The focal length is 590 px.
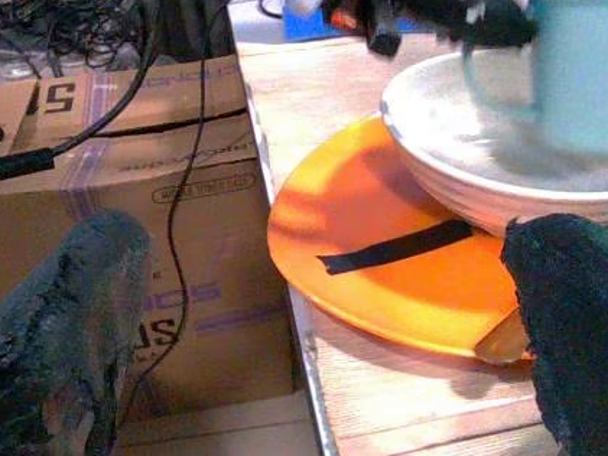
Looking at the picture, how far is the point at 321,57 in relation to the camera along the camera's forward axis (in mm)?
534

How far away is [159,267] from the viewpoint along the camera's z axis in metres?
0.79

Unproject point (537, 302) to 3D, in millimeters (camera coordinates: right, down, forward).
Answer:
(36, 11, 90)

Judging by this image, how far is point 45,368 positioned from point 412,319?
0.22 metres

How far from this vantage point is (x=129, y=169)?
72.9cm

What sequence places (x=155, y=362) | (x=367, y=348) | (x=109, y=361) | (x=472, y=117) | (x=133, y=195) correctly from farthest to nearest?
1. (x=155, y=362)
2. (x=133, y=195)
3. (x=472, y=117)
4. (x=367, y=348)
5. (x=109, y=361)

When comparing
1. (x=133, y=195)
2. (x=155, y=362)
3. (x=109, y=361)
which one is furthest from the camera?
(x=155, y=362)

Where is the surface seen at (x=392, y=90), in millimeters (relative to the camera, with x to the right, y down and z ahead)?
(49, -77, 323)

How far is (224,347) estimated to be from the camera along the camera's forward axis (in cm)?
89.4

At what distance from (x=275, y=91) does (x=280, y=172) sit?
0.12 m

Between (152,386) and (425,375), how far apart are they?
0.75 m

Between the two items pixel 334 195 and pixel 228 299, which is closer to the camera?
pixel 334 195

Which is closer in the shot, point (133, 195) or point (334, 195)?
point (334, 195)

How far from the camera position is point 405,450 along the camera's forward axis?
234 millimetres

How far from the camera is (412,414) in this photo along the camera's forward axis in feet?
0.81

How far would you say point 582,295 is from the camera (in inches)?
3.05

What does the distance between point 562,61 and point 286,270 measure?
0.16 m

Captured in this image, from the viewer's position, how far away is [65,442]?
0.221 feet

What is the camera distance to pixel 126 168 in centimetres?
73.2

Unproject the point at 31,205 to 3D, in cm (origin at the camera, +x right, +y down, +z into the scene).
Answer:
(-34.5, -2.8, 72.6)

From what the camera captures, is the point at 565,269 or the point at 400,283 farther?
the point at 400,283

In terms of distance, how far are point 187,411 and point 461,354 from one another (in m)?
0.80

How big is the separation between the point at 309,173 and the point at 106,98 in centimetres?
60.7
